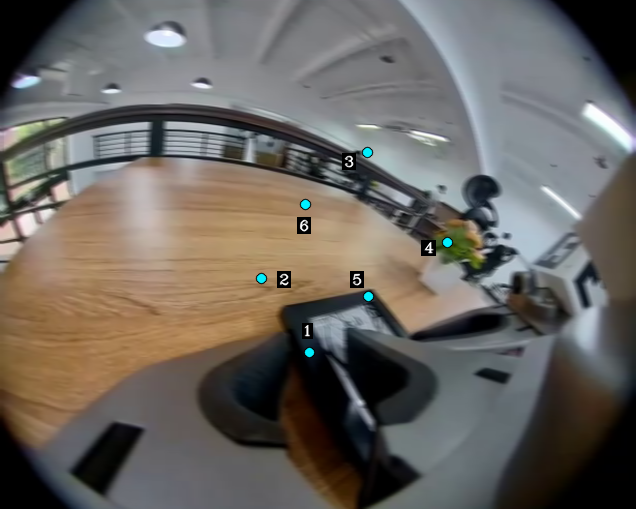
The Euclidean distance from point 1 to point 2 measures 83 millimetres.
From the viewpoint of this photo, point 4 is 227 millimetres away.
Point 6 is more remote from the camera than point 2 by 245 millimetres.
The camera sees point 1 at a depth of 101 millimetres.
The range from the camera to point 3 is 5121 millimetres.
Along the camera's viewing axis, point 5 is 167 millimetres out.
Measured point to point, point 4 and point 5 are 190 millimetres apart.
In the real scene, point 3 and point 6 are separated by 6289 millimetres, point to point.
